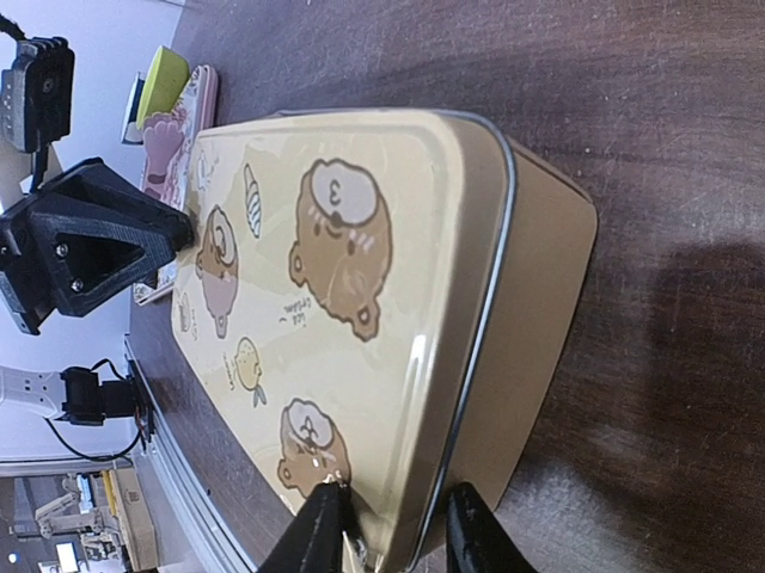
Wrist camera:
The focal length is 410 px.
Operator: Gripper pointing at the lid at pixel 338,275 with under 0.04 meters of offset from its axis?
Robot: no
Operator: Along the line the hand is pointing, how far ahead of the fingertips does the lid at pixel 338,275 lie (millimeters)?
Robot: Estimated 15 millimeters.
